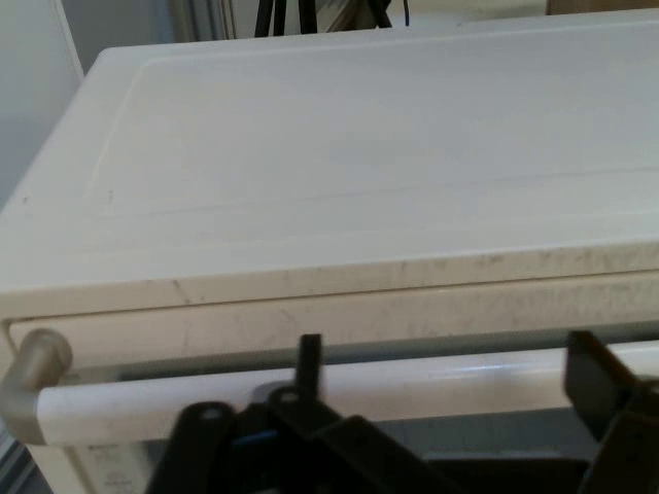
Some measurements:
Locate a white handle bar and estimate the distance from the camera (inches).
Answer: <443, 384>, 9.4 inches
Estimate the true distance between the spot at <365, 366> and the spot at <45, 428>. Use inches. Number only.
Answer: 4.8
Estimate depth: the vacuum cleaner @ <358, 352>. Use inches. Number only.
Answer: can't see any vacuum cleaner
